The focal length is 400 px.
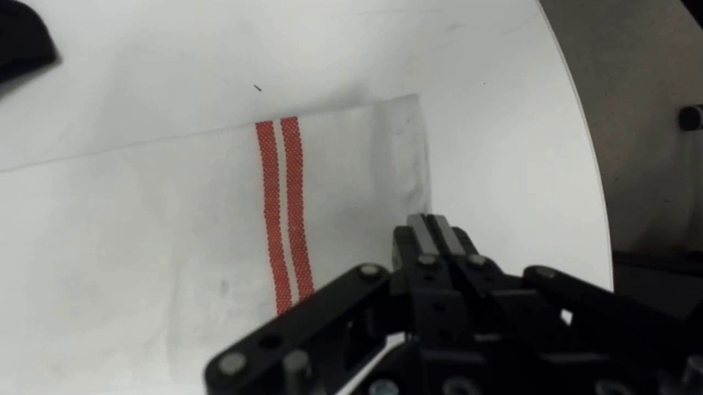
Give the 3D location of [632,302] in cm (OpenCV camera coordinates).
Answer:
(7.6, 2.8, 10.9)

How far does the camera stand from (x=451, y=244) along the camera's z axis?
14.3cm

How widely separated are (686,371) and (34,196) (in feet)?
0.954

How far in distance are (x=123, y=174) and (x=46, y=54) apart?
0.238 ft

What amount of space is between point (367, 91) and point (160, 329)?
0.182m

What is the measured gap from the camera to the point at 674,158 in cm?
106.9

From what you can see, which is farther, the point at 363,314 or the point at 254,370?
the point at 363,314

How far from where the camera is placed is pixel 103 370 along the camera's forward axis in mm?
232

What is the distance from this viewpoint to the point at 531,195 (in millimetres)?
250

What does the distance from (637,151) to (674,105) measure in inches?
5.59

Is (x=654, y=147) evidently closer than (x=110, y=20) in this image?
No

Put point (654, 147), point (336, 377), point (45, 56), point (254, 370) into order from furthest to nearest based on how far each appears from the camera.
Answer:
point (654, 147) → point (45, 56) → point (336, 377) → point (254, 370)

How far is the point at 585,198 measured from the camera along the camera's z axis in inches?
9.90

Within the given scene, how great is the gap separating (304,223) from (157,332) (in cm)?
10.5

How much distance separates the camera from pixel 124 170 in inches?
8.84

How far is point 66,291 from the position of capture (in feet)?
0.746

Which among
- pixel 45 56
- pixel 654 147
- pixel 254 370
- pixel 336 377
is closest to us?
pixel 254 370

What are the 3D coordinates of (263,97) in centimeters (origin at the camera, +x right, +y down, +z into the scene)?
(-5.0, -5.8, 22.9)

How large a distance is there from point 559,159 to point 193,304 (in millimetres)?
234

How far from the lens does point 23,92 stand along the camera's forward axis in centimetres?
22.0

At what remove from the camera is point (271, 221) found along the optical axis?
232 mm

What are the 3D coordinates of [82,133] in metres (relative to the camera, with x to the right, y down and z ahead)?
(-0.151, -0.036, 0.226)

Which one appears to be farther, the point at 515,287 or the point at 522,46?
the point at 522,46
